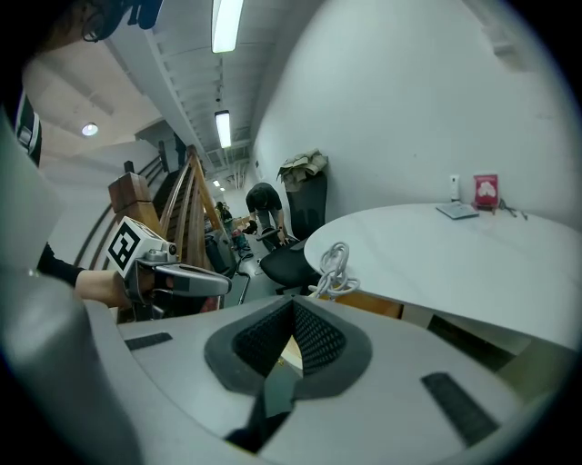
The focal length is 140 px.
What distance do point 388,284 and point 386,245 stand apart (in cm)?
14.3

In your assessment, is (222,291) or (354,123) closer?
(222,291)

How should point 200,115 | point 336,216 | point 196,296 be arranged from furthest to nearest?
point 200,115
point 336,216
point 196,296

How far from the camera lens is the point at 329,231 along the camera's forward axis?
20.94 inches

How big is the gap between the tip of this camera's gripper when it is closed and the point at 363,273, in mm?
214

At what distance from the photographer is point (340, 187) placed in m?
0.981

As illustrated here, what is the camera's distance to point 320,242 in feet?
1.515

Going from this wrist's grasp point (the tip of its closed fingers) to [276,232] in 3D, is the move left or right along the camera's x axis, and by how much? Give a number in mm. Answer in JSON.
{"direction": "left", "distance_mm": 144}

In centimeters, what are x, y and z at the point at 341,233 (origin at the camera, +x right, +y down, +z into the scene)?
(17.3, 0.9, 47.3)

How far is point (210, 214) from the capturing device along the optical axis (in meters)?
2.351

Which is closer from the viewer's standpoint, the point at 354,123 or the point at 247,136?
the point at 354,123

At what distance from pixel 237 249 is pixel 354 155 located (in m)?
2.969

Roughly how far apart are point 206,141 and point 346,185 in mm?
3042

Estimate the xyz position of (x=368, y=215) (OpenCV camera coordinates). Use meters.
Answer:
(0.332, -0.068, 0.557)

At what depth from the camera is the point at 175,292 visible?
5.16 inches

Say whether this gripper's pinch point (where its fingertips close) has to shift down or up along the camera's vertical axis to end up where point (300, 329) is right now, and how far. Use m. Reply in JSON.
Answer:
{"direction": "down", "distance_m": 0.021}

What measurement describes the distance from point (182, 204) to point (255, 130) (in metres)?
2.096

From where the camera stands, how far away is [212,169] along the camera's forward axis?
3.685m

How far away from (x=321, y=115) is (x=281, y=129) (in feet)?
2.531

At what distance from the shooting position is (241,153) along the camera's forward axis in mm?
3479

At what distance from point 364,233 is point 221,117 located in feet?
7.309

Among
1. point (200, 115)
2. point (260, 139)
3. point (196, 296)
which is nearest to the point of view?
point (196, 296)

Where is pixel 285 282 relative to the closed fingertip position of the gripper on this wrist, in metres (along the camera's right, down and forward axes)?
(-0.036, 0.288, 0.769)

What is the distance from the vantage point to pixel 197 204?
1822mm

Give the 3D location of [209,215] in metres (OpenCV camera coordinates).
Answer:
(-1.550, -0.291, 2.346)

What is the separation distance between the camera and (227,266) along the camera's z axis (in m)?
1.934

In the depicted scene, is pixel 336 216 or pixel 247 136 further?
pixel 247 136
